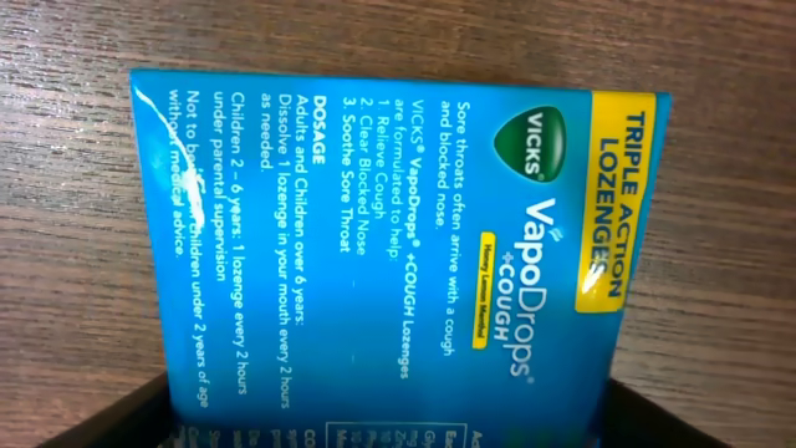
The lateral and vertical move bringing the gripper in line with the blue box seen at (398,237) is 0.0 inches right and 1.7 inches up.
